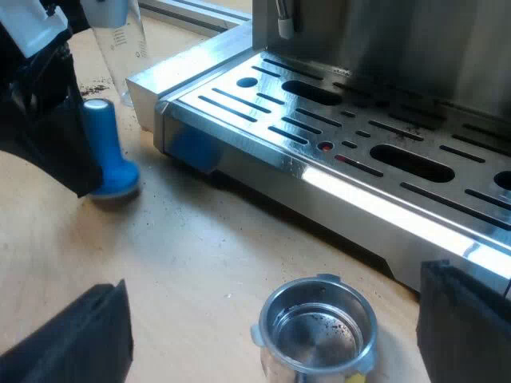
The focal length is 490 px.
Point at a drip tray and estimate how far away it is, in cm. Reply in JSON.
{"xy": [335, 136], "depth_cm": 34.0}
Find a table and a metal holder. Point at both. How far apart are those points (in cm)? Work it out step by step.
Table: at (200, 247), depth: about 35.0 cm
Metal holder: at (318, 323), depth: about 27.2 cm
Gap across the image: about 8.3 cm
Depth gap = 35.0 - 27.2 = 7.8 cm
Distance = sqrt(gap across the image^2 + depth gap^2) = sqrt(8.3^2 + 7.8^2) = 11.4 cm
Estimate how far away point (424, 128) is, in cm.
33.8
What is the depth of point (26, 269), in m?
0.349
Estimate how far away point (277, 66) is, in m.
0.429
